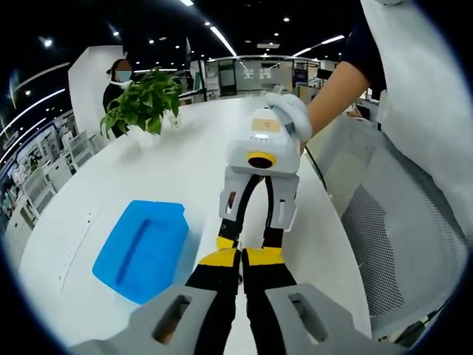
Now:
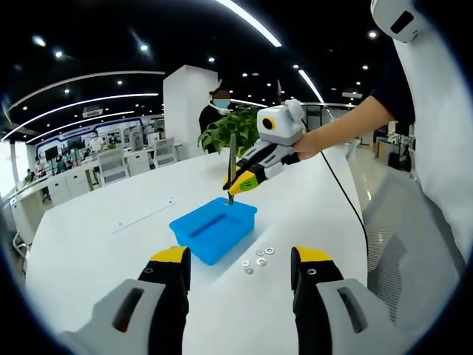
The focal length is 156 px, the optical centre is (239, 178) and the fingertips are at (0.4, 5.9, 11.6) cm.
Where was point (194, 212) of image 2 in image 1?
[113, 232]
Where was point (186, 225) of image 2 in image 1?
[111, 261]
